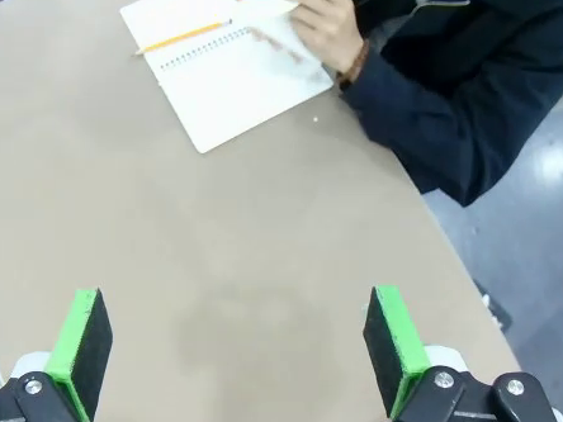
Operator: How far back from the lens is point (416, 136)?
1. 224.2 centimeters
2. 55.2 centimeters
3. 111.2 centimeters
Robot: 2. 55.2 centimeters
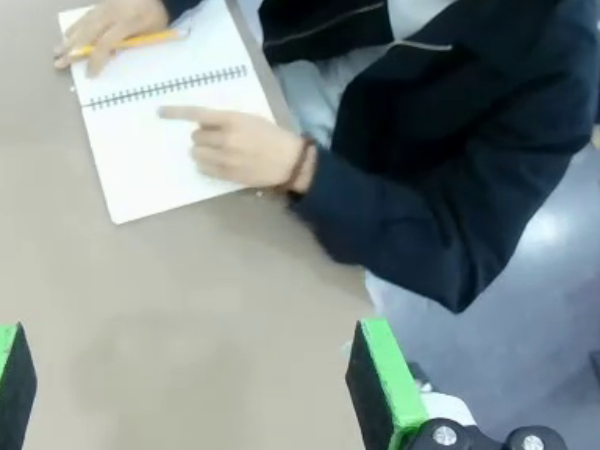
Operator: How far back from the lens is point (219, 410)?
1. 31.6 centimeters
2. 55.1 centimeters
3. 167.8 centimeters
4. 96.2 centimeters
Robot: 2. 55.1 centimeters
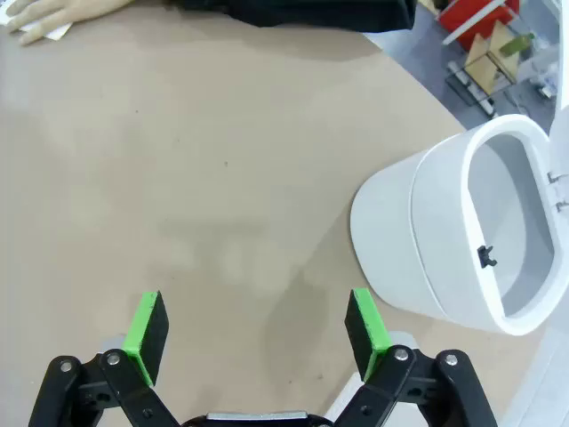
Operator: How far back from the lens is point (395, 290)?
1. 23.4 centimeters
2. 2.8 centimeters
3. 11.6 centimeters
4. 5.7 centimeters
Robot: 1. 23.4 centimeters
